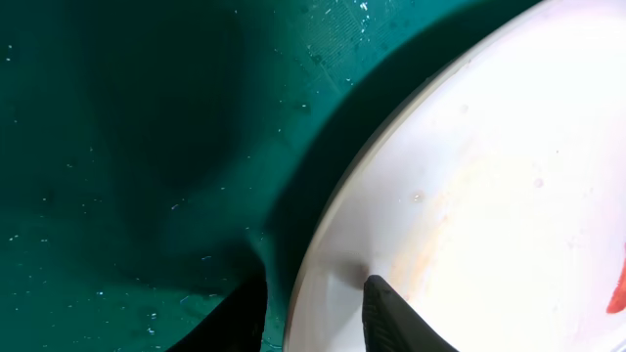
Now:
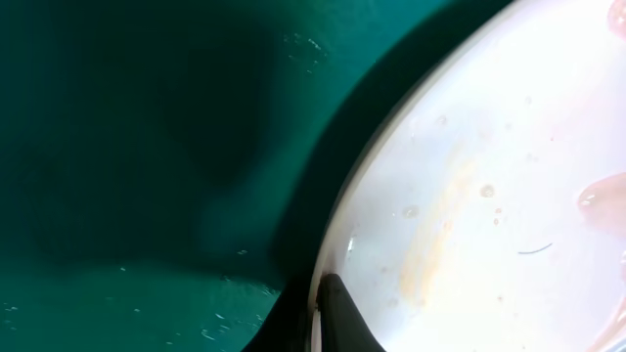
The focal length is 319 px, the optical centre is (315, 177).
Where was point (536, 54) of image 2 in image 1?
[606, 132]
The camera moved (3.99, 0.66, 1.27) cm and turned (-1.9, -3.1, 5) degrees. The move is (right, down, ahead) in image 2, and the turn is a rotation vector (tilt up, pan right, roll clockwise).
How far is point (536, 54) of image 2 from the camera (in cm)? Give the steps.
In image 1: (606, 132)
Lens distortion: small
Corrected for the turn = (606, 132) rotated by (1.9, 3.1, -5) degrees = (636, 91)
Disparity in x = 636 - 536 = 100 px
Pixels from centre = 636 - 315 = 321 px
Depth = (focal length × move right - pixels from centre × move ahead) / disparity = (319 × 3.99 - 321 × 1.27) / 100 = (1272.81 - 407.67) / 100 = 865.14 / 100 = 8.7 cm
